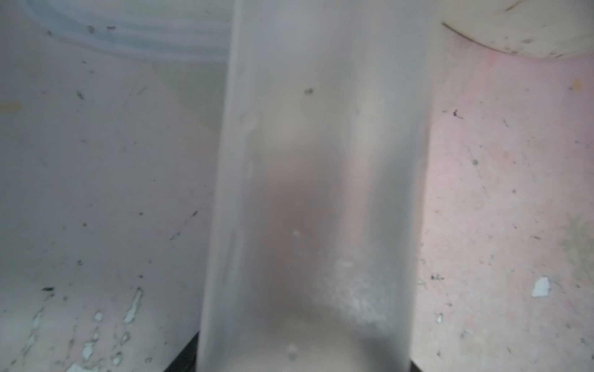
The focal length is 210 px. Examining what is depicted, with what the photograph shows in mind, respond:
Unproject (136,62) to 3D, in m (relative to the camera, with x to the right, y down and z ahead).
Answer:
(-0.075, -0.064, 0.102)

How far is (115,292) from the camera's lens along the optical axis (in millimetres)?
100

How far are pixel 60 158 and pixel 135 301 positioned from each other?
7.3 centimetres

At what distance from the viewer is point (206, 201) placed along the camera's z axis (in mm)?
103

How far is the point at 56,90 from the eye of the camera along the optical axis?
9.9 centimetres

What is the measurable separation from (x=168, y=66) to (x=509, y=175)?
186 millimetres

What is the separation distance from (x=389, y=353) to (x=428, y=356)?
6.2cm

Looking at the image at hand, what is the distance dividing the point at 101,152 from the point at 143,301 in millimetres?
70

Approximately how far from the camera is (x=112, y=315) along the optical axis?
3.94 inches

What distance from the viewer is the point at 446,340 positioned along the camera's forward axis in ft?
0.36

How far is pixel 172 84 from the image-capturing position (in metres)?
0.10

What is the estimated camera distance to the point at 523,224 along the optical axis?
113mm

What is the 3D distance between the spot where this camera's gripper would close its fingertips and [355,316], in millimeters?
37

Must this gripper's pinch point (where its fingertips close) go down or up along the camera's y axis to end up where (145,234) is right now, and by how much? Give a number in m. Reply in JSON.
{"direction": "up", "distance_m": 0.037}

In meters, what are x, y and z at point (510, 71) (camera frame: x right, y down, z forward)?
(0.119, -0.066, 0.113)

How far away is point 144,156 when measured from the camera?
0.333 ft

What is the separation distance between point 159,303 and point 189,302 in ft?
0.05

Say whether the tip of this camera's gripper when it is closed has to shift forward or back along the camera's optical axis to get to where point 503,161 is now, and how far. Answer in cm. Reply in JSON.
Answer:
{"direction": "forward", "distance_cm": 1.8}

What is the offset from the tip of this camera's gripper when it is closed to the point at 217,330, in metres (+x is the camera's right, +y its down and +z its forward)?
(-0.025, -0.009, -0.020)

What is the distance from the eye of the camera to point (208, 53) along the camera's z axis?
4.10 inches

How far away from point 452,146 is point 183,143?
139mm

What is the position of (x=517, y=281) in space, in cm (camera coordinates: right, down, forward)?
(12.4, 4.0, 11.3)
